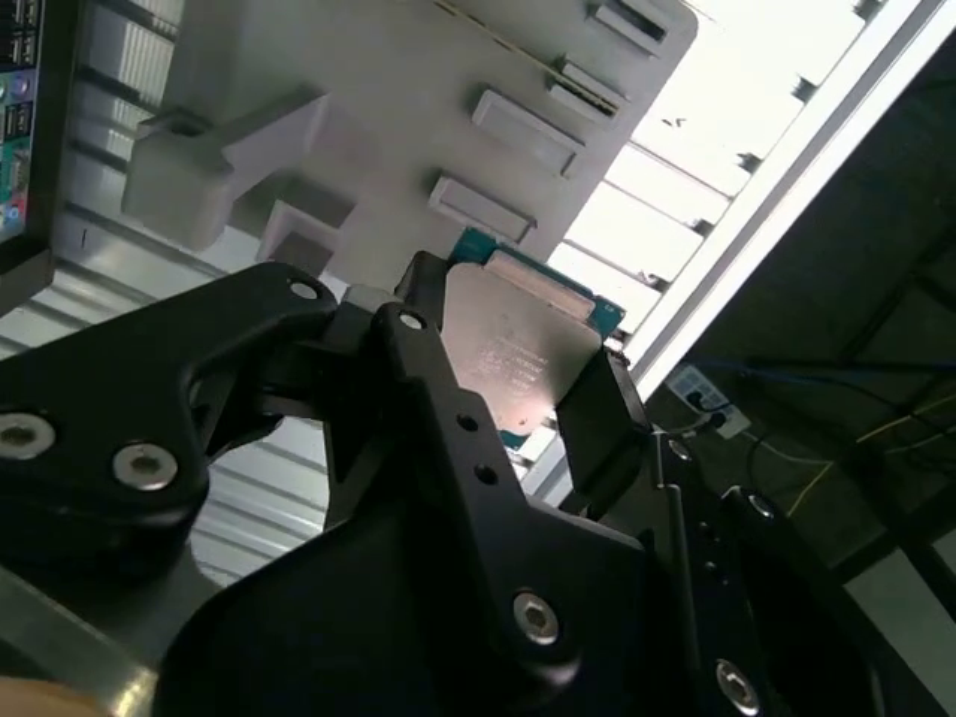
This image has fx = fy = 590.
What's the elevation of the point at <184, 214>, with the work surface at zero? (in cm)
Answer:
Its height is 14.2 centimeters.
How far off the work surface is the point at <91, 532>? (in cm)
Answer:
It's 28.2 centimeters up.
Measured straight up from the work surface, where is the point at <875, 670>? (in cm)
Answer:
It's 27.0 centimeters up.
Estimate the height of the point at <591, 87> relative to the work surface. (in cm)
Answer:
It's 2.8 centimeters up.
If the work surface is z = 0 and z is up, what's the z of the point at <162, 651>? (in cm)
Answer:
It's 28.8 centimeters up.
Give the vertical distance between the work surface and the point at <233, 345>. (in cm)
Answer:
It's 24.8 centimeters up.
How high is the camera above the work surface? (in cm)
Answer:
The camera is at 31.8 centimeters.
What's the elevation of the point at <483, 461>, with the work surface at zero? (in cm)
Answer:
Its height is 25.8 centimeters.
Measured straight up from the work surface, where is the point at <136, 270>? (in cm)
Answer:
It's 0.0 centimeters up.
